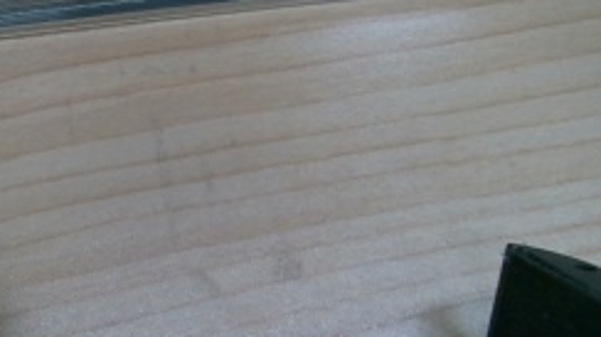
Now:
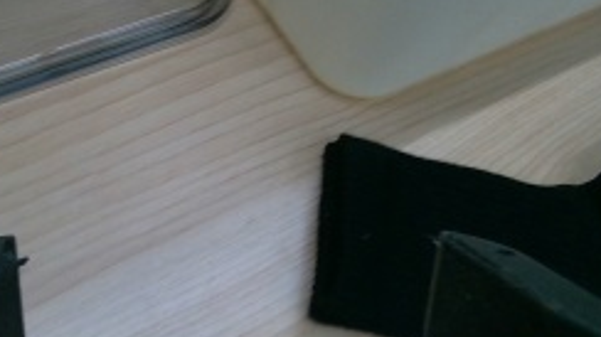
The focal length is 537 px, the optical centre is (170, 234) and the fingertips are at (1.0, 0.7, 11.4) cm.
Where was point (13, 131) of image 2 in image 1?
[303, 49]
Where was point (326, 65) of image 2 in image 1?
out of view
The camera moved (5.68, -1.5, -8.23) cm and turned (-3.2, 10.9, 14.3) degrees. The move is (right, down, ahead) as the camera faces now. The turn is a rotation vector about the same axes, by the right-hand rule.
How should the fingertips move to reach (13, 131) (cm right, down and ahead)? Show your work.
Same point in image 1: (303, 49)
Lens distortion: small
Without the rotation = (303, 49) rotated by (3.2, -10.9, -14.3) degrees = (148, 4)
Disparity in x = 148 - 13 = 135 px
Pixels from centre = 148 - 170 = -22 px
Depth = (focal length · move right - pixels from centre · move ahead) / disparity = (537 · 5.68 - (-22) · (-8.23)) / 135 = (3050.16 - 181.06) / 135 = 2869.1 / 135 = 21.3 cm
Right of the camera = (x - centre x) · depth / focal length = (13 - 170) · 21.3 / 537 = -6.2 cm
Down from the camera = (y - centre y) · depth / focal length = (131 - 234) · 21.3 / 537 = -4.1 cm
Offset = (right, down, depth) - fingertips = (-6.2, -4.1, 21.3) - (1.0, 0.7, 11.4) = (-7.2, -4.8, 9.9) cm
Between the fingers? no
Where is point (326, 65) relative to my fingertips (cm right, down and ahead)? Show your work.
Same point in image 1: out of view, so can't triangulate
Estimated depth ≈ 21.8 cm
Right of the camera = (x - centre x) · depth / focal length = (326 - 170) · 21.8 / 537 = 6.3 cm
Down from the camera = (y - centre y) · depth / focal length = (65 - 234) · 21.8 / 537 = -6.9 cm
Offset = (right, down, depth) - fingertips = (6.3, -6.9, 21.8) - (1.0, 0.7, 11.4) = (5.3, -7.6, 10.4) cm
Between the fingers? no
